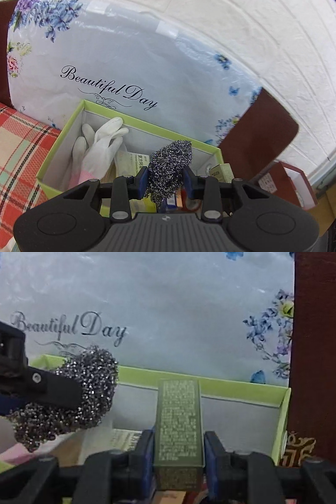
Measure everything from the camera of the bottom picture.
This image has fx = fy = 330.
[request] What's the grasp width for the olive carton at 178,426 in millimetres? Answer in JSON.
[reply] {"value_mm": 20}
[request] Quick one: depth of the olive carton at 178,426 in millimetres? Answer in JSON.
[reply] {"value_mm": 131}
